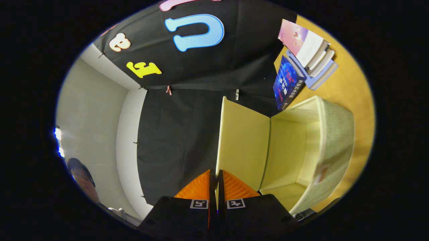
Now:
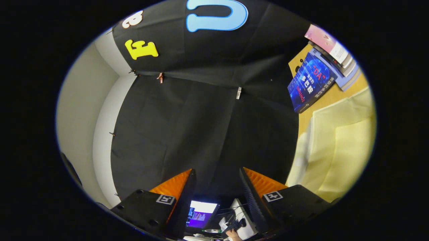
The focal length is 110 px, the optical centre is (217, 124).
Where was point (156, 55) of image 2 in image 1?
[159, 72]
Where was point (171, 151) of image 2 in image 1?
[190, 150]
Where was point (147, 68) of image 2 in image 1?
[155, 83]
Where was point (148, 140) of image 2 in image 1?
[169, 143]
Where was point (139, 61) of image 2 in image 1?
[145, 78]
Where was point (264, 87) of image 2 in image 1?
[258, 87]
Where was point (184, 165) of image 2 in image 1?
[201, 160]
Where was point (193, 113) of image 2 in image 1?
[202, 117]
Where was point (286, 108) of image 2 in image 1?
hidden
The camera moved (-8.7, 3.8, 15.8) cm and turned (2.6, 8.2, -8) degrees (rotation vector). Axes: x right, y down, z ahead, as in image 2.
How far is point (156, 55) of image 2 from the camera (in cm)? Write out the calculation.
Same point in image 1: (159, 72)
Lens distortion: too large to triangulate
Depth by eye ≈ 62.2 cm
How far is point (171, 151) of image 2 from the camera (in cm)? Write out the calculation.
Same point in image 1: (190, 150)
Lens distortion: too large to triangulate
Depth by eye ≈ 75.3 cm
